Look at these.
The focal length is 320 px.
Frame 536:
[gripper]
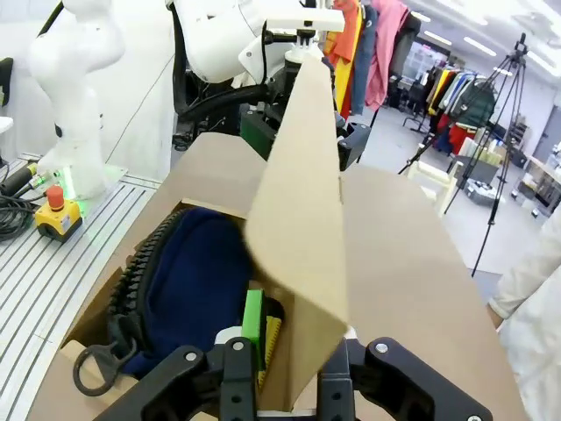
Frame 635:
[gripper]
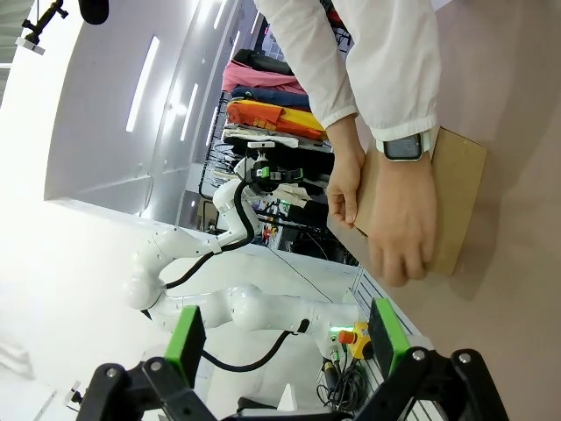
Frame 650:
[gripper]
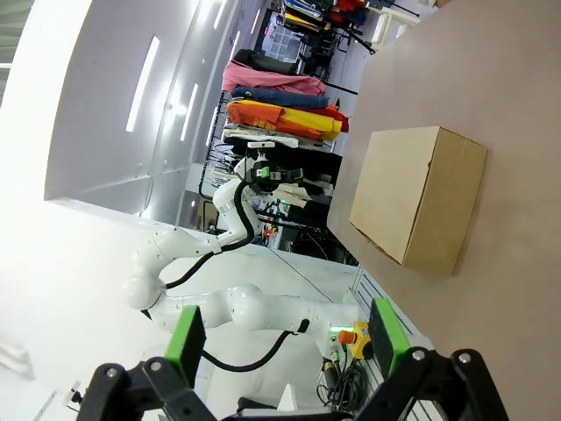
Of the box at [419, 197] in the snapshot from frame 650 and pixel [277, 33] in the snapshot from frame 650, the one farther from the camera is pixel [277, 33] in the snapshot from frame 650.
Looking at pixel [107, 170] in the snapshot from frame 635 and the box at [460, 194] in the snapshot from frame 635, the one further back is pixel [107, 170] in the snapshot from frame 635.
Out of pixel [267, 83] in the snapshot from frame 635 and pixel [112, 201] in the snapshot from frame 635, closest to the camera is pixel [267, 83] in the snapshot from frame 635.
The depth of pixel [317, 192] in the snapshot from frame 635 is 86.8 inches.
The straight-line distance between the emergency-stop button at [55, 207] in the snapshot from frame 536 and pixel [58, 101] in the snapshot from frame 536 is 8.5 inches.
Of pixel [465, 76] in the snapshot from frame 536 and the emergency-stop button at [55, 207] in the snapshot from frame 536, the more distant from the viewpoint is pixel [465, 76] in the snapshot from frame 536.
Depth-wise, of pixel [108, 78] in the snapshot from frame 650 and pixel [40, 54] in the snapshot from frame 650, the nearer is pixel [40, 54] in the snapshot from frame 650.
